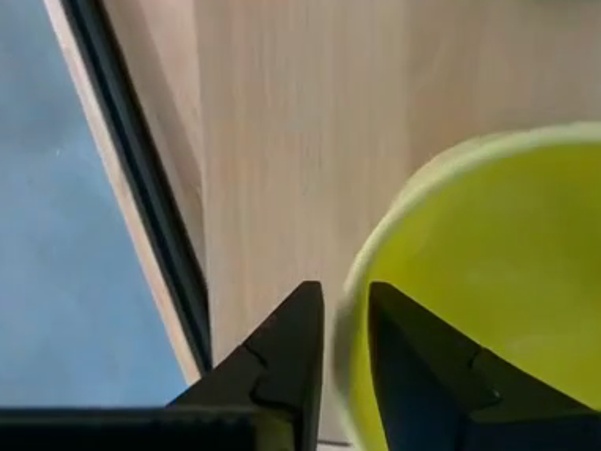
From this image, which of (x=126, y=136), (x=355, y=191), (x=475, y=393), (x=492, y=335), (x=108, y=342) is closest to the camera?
(x=475, y=393)

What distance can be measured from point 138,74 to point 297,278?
0.246 m

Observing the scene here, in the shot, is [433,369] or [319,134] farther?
[319,134]

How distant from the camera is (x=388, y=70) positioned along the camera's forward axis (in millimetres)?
168

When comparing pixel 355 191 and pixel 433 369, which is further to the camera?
pixel 355 191

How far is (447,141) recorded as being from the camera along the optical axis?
0.545 ft

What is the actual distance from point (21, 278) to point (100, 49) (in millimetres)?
1357

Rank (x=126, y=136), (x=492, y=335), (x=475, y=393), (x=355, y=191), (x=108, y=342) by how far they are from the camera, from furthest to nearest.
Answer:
(x=108, y=342) → (x=126, y=136) → (x=355, y=191) → (x=492, y=335) → (x=475, y=393)

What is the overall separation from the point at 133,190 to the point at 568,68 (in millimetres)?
288

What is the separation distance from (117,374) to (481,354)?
157.7 cm

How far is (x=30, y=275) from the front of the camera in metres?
1.487

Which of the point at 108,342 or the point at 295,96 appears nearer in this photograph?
the point at 295,96

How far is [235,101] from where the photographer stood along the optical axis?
0.186m

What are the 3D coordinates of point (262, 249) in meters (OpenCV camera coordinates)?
(-0.014, 0.009, 0.193)

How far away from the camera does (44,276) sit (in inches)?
58.14

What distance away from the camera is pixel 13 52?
1.359 metres

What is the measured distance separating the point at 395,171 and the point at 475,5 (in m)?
0.057

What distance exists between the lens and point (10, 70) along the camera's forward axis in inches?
54.02

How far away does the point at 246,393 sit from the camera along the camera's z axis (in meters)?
0.061

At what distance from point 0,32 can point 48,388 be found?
103.1 centimetres

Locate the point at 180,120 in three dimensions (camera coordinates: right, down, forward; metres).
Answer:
(-0.086, -0.075, 0.366)

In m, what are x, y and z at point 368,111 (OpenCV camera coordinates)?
(0.023, -0.039, 0.172)

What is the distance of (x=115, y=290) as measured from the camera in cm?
143.5
